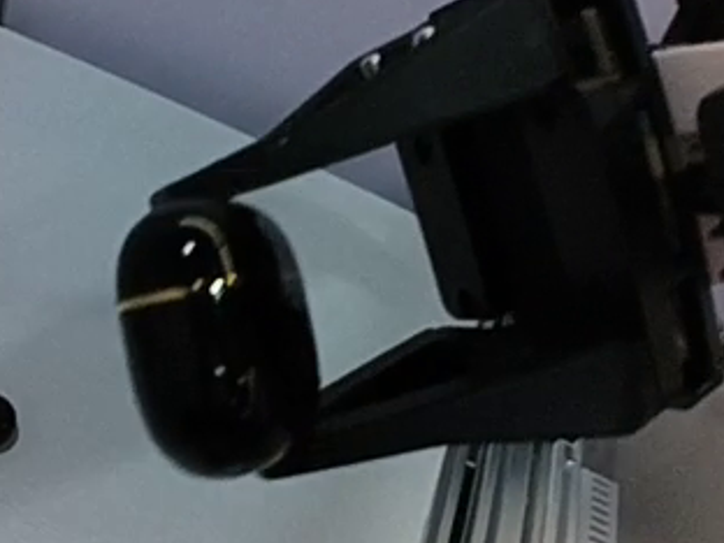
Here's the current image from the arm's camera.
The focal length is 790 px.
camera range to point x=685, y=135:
16 centimeters.
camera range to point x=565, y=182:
16 centimeters.
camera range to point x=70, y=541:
44 centimeters.
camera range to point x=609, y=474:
67 centimeters.
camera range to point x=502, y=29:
14 centimeters.
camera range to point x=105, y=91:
85 centimeters.
